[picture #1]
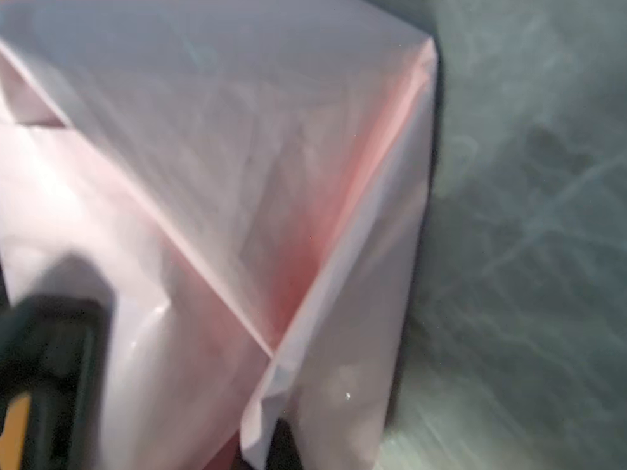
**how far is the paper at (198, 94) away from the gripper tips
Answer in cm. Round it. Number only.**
7

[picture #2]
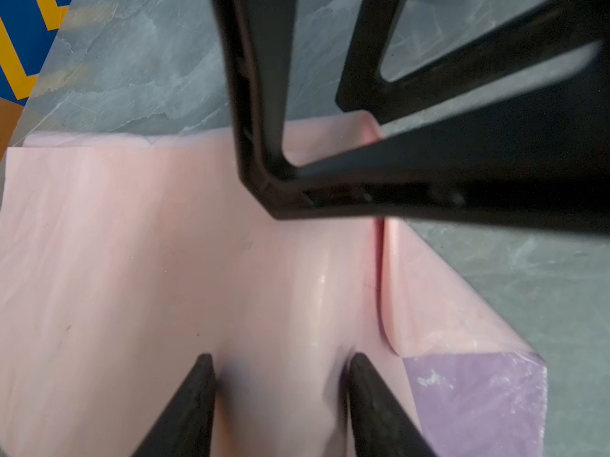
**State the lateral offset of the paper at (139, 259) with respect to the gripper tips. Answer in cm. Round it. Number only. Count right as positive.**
-5

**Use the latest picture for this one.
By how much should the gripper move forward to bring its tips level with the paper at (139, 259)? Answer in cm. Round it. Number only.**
4

